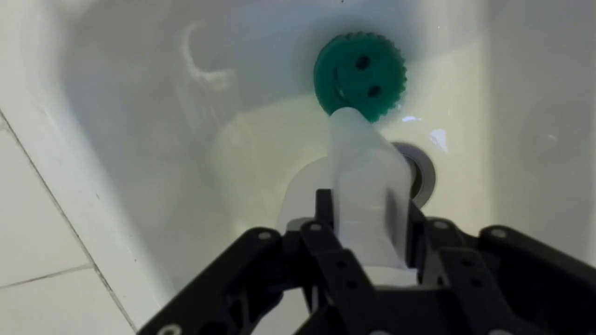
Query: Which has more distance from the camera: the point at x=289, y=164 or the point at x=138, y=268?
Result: the point at x=289, y=164
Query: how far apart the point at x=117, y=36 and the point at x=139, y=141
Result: 8.5 centimeters
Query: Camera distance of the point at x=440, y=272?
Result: 9.8 centimeters
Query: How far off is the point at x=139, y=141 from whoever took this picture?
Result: 29.1 centimeters
